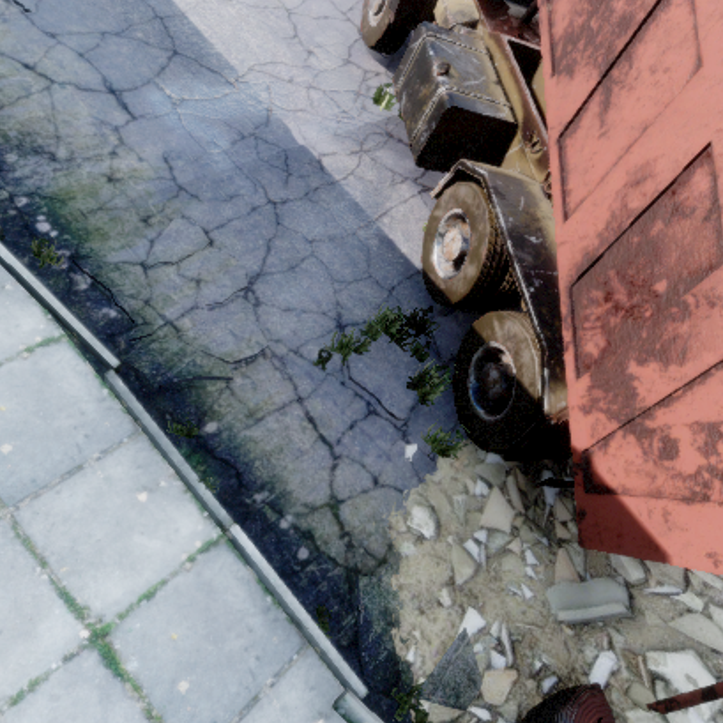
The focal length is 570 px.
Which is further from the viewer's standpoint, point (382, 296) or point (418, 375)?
point (382, 296)

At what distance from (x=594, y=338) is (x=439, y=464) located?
1996 millimetres

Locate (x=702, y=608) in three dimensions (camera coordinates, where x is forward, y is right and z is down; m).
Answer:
(4.89, 3.01, 2.18)

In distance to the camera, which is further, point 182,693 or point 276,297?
point 276,297

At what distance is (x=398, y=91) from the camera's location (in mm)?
6522

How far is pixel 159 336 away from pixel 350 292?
1957 millimetres

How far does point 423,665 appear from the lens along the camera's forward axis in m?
4.25

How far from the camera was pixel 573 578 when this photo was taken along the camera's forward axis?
4.84m

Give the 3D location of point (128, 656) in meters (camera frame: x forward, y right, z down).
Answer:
(3.68, -1.48, 1.88)

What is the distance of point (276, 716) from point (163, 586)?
1.15m

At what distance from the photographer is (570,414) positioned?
3862 millimetres

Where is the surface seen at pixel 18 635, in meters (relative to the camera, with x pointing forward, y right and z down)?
(3.53, -2.08, 1.66)

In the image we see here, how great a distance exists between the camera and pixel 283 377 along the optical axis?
5.07 meters

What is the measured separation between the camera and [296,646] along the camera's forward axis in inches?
160

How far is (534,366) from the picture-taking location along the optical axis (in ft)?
14.8

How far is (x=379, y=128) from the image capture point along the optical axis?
7.41m

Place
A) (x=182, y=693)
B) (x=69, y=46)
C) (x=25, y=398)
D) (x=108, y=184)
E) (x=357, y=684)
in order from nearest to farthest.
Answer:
(x=182, y=693)
(x=357, y=684)
(x=25, y=398)
(x=108, y=184)
(x=69, y=46)

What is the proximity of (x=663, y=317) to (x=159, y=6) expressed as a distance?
6916 millimetres

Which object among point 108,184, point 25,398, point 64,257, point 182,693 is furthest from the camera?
point 108,184

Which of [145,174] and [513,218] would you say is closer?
[513,218]

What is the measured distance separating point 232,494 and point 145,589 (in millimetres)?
867

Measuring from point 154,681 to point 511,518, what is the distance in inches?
123

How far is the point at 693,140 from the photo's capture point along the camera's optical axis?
3.08 m
